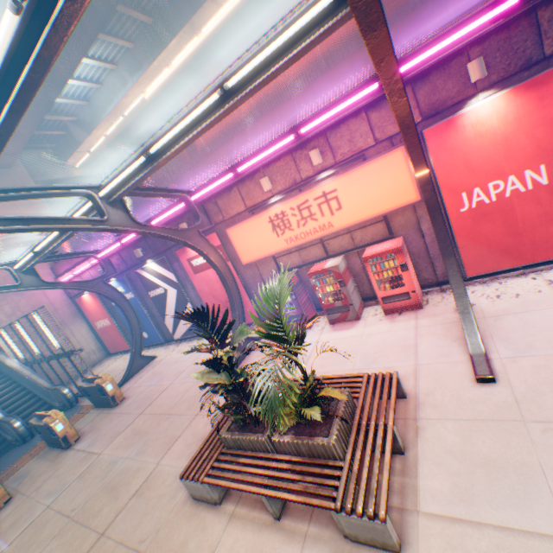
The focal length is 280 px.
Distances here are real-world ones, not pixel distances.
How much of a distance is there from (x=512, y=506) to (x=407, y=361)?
3157 millimetres

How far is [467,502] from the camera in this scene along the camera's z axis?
3596 millimetres

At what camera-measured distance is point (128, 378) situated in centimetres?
1346

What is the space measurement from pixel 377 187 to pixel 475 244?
3.13m

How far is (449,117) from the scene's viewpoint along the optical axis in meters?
6.86

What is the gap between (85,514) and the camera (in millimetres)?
6387

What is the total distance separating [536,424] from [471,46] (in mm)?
7768

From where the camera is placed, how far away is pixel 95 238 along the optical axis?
15.1 metres

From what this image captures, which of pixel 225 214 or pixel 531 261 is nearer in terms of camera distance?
pixel 531 261

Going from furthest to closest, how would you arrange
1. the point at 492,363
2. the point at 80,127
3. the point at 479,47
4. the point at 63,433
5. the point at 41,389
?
the point at 80,127 → the point at 41,389 → the point at 63,433 → the point at 479,47 → the point at 492,363

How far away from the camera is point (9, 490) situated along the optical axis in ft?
29.1

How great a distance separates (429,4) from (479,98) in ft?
7.91

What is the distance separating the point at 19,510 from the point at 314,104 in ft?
46.5

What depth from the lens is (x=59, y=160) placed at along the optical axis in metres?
20.8

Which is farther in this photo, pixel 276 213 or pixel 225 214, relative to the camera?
pixel 225 214

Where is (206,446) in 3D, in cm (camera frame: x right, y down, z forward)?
(-146, 355, 579)

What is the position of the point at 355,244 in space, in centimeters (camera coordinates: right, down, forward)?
(265, -106, 926)

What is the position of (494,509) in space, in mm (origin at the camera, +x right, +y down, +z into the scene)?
(2697, 2879, 3418)

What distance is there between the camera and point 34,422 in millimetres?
10203

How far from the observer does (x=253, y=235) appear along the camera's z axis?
10445 mm

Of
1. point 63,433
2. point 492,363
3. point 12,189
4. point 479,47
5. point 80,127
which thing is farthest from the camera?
point 80,127

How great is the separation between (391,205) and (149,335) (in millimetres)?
14834

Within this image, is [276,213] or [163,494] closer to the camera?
[163,494]
